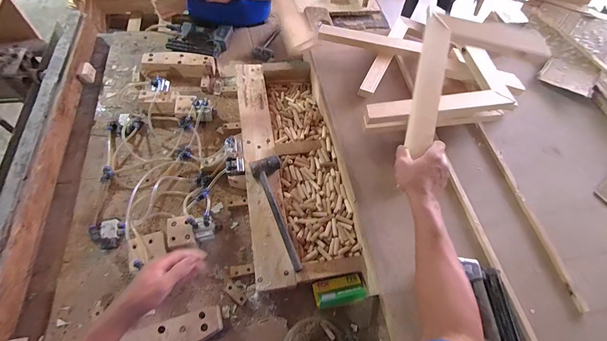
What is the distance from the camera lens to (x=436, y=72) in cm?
60.7

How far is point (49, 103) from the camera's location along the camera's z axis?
2.695ft

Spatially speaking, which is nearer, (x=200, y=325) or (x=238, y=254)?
(x=200, y=325)

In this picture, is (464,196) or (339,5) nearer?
(464,196)

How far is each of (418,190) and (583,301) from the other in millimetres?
541

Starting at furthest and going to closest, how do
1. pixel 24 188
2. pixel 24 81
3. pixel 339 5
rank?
pixel 339 5 > pixel 24 81 > pixel 24 188

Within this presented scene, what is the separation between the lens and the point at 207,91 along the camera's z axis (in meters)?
1.041

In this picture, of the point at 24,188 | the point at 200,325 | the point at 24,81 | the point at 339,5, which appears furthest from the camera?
the point at 339,5

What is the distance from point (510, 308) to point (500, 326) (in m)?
0.052

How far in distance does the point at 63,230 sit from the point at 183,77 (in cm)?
62.5

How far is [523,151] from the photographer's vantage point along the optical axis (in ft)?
2.917

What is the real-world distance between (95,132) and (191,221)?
50.0 cm

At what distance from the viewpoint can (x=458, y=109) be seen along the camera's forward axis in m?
0.778

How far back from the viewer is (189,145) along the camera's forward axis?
903mm

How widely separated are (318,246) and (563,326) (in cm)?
59.5

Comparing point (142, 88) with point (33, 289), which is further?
point (142, 88)

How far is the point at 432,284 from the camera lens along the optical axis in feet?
1.394

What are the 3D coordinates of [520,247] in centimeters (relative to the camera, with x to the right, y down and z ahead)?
(55.8, 19.8, 71.6)

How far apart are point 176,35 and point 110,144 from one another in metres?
0.542

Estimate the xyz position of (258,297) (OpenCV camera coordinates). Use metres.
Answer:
(-0.115, 0.328, 0.720)

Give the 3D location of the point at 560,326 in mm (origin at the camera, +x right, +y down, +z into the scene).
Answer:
(601, 366, 652)

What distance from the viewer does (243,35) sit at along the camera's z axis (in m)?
1.202

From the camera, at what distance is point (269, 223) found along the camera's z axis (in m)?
0.757
